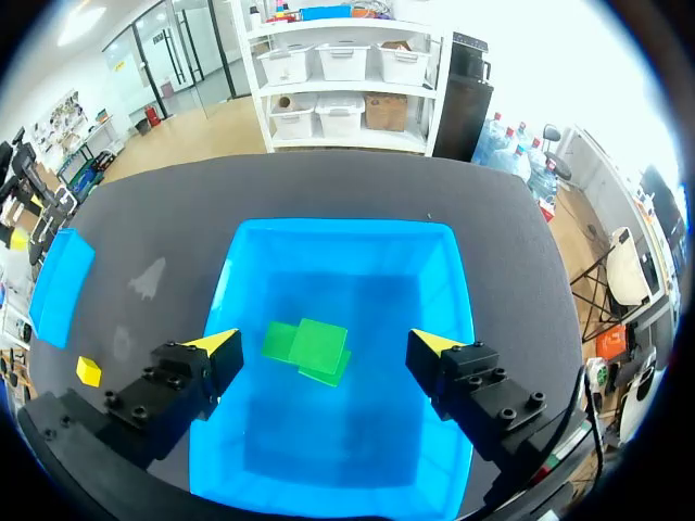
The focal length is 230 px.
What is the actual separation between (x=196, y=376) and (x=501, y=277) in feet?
0.92

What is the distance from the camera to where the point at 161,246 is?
26.4cm

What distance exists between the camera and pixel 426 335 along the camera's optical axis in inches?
4.11

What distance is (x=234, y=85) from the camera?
2.29m

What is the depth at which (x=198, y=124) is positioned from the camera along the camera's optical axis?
216.5 centimetres

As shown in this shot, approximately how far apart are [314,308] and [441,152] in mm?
1556

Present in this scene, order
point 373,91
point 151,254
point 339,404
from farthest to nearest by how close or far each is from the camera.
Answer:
1. point 373,91
2. point 151,254
3. point 339,404

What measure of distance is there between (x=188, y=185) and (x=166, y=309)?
0.23 m

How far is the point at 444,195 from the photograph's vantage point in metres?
0.28

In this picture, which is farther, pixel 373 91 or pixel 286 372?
pixel 373 91

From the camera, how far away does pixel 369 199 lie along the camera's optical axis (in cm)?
27.9

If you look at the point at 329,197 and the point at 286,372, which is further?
the point at 329,197

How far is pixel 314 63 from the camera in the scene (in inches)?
40.88

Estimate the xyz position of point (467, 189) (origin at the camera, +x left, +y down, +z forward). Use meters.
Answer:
(-0.194, -0.094, 0.285)

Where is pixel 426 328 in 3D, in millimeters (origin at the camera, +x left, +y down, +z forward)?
(-79, 65, 180)

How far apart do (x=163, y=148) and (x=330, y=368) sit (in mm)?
3049

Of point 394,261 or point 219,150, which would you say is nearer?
point 394,261

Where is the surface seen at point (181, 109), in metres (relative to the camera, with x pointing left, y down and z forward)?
(2.399, -2.284, 2.484)

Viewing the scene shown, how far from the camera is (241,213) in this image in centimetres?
28.1

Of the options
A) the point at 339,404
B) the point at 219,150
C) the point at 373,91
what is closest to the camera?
the point at 339,404

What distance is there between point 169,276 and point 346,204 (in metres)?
0.24

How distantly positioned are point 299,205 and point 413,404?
250 mm

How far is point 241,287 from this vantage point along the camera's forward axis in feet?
0.55
